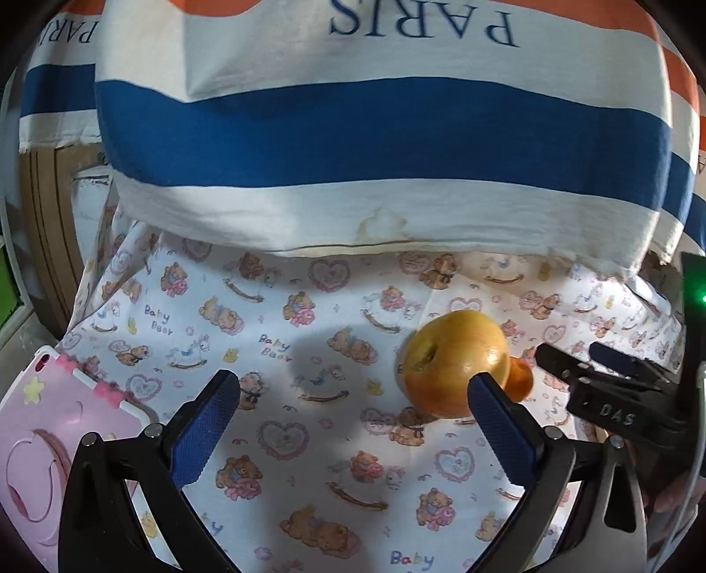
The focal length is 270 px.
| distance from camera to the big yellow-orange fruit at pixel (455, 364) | 16 cm |
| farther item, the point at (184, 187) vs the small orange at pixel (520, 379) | the small orange at pixel (520, 379) |
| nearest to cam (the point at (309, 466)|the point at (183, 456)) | the point at (183, 456) |
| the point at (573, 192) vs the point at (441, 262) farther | the point at (441, 262) |
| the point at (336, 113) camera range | 13 cm |
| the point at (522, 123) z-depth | 11 cm |
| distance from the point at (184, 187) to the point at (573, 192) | 23 cm |
